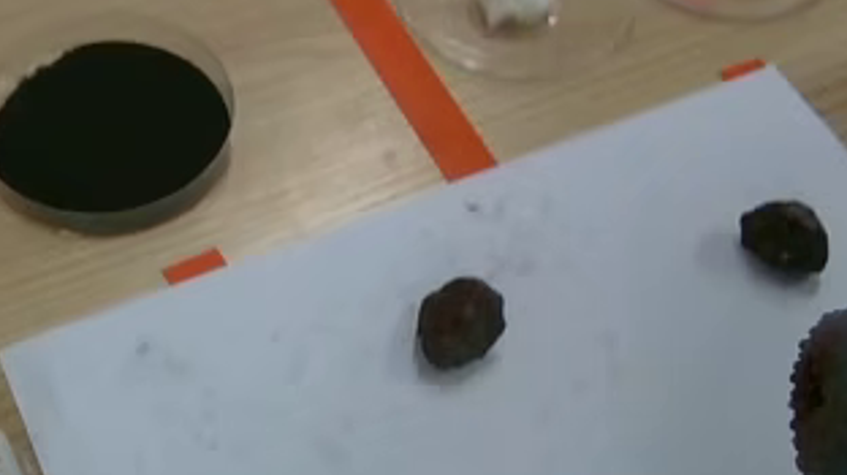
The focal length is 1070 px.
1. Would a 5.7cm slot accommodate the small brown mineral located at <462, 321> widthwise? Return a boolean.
True
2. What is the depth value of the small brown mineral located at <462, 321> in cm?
31.6cm
